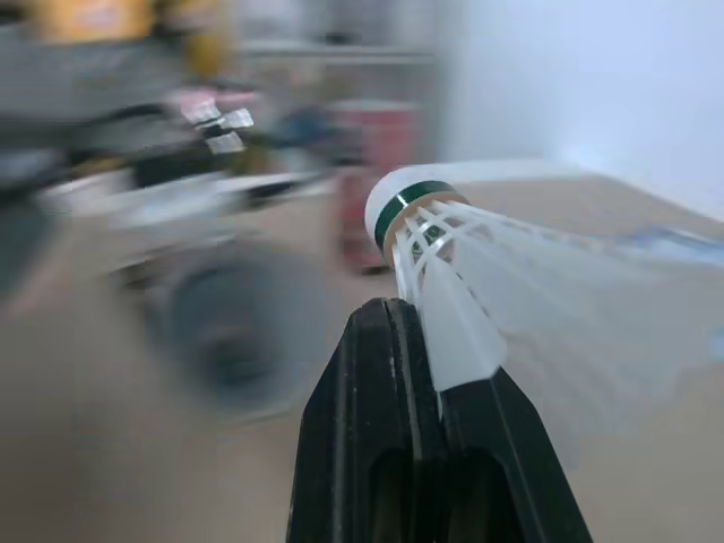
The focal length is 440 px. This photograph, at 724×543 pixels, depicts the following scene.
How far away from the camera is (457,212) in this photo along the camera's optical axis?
4.06 inches

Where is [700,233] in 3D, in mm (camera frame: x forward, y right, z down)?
(520, 399, -44)

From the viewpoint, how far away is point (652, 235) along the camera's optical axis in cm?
50.5

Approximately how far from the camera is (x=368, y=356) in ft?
0.22

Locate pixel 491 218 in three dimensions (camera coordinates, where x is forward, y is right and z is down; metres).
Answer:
(0.100, 0.029, -0.012)

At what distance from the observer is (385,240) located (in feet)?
0.37

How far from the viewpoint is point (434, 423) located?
6.0cm

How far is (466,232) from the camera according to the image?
0.10 meters

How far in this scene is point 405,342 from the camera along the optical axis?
0.07 metres

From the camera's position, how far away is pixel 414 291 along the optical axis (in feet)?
0.28

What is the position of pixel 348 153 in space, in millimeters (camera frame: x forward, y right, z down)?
(377, -14, -101)

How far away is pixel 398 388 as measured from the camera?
2.46 inches

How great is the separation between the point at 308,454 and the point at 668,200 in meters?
0.71
